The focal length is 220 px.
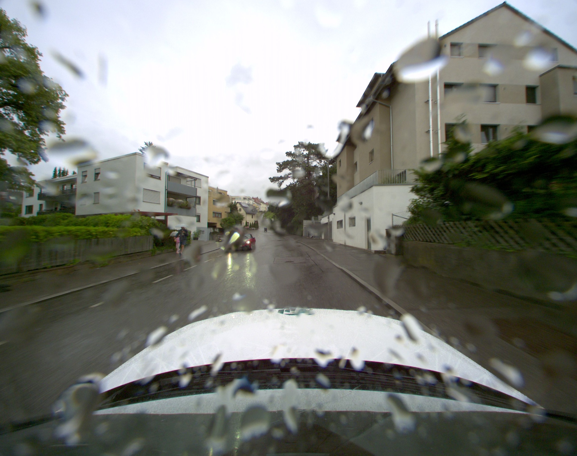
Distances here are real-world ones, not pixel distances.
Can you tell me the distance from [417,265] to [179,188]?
27.8 metres

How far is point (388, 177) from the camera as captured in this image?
15140mm

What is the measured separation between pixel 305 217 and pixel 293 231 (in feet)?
24.0

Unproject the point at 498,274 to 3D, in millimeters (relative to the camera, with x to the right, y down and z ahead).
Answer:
(4163, 963, 4371)

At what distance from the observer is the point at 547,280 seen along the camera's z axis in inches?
139

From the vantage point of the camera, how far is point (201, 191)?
35.1 metres

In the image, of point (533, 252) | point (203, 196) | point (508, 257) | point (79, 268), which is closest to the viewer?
point (533, 252)

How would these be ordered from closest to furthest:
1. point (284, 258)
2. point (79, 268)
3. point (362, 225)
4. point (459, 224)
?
point (459, 224)
point (79, 268)
point (284, 258)
point (362, 225)

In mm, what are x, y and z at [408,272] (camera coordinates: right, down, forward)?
(3549, 1372, 6592)

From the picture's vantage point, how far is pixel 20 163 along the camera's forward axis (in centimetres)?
1538

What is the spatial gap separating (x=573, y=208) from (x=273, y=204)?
64553mm

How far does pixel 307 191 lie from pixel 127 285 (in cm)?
3830

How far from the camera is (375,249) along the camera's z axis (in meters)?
12.1

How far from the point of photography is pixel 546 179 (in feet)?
12.8

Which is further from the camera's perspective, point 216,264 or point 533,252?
point 216,264

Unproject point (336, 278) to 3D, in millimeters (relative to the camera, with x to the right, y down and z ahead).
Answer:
(1338, 1535, 6527)

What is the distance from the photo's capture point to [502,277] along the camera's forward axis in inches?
168

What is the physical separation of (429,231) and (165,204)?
26823 millimetres

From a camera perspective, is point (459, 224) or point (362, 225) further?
point (362, 225)

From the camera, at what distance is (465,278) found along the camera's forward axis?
521cm

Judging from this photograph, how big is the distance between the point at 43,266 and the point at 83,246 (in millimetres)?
1432

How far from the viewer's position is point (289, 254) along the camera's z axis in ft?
41.4

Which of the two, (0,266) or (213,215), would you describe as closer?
(0,266)
